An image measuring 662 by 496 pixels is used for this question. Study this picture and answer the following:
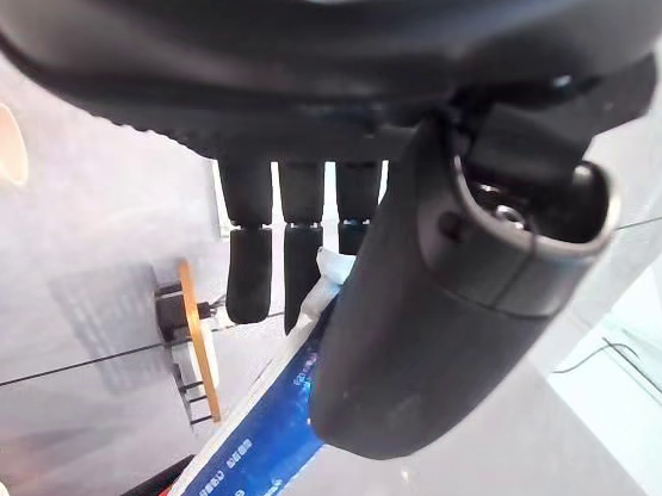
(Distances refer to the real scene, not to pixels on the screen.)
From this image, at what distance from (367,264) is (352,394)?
0.089ft

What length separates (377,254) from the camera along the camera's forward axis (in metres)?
0.06

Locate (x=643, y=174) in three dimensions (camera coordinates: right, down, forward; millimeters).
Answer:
(674, -158, 750)

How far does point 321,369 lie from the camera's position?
82 mm

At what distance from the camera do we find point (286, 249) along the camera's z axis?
0.504ft

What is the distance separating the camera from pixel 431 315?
0.06 m

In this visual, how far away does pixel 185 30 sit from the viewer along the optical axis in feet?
0.14

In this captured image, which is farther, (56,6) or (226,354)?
(226,354)

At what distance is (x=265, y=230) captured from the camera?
15.8 cm

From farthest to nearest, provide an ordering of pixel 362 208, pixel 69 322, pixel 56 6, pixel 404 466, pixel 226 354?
pixel 404 466 > pixel 226 354 > pixel 69 322 > pixel 362 208 > pixel 56 6

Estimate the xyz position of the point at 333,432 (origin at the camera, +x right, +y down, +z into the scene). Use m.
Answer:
(0.001, 0.041, 0.079)

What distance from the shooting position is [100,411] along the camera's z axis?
0.65m

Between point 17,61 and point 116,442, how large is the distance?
870 millimetres

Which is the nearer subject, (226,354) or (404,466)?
(226,354)

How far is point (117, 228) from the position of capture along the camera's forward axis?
45.7 cm

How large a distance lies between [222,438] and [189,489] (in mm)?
19

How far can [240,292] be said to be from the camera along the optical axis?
0.525 ft

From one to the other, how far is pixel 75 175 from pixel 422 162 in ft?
1.51

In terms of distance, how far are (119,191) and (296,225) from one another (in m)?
0.37

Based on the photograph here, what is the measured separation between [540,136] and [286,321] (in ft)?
0.39

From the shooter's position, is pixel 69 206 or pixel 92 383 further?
pixel 92 383

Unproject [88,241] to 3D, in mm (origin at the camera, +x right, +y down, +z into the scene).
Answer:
(-297, -8, 453)

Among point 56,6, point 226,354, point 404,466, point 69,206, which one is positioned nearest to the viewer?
point 56,6
